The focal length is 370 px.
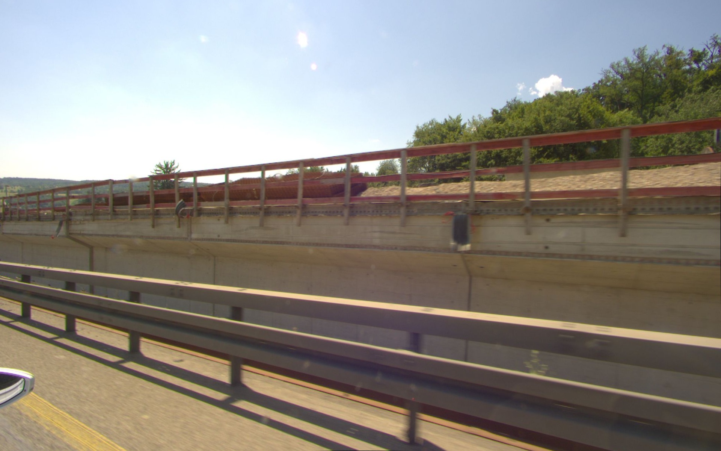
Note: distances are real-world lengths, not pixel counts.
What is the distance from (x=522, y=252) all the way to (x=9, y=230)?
30.3 meters

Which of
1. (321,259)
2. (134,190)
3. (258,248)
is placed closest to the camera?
(321,259)

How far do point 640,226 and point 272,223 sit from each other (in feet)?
30.0

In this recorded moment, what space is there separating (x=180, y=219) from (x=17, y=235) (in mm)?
17654

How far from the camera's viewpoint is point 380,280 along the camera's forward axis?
10.8 m

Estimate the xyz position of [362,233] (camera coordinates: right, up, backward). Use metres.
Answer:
(0.03, -0.03, -9.75)

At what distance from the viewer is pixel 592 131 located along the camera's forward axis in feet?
22.8

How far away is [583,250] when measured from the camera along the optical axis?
722 cm

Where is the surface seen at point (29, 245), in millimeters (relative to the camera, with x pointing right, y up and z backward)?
(-22030, -870, -24518)

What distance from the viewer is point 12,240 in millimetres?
26399

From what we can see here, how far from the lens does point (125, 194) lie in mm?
15649

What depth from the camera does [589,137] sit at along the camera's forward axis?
278 inches

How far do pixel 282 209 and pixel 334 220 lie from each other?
6.57 feet

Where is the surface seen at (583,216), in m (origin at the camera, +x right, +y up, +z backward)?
(4.33, 0.29, -7.17)

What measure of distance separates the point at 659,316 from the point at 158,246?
16888mm

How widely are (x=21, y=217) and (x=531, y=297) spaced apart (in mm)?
28161

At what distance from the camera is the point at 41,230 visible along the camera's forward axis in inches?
818

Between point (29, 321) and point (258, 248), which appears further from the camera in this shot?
point (258, 248)

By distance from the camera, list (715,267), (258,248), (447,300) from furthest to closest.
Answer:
(258,248)
(447,300)
(715,267)

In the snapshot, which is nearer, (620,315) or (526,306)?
(620,315)

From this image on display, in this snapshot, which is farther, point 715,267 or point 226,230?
point 226,230

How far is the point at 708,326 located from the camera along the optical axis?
7.16m

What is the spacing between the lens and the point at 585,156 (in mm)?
46703
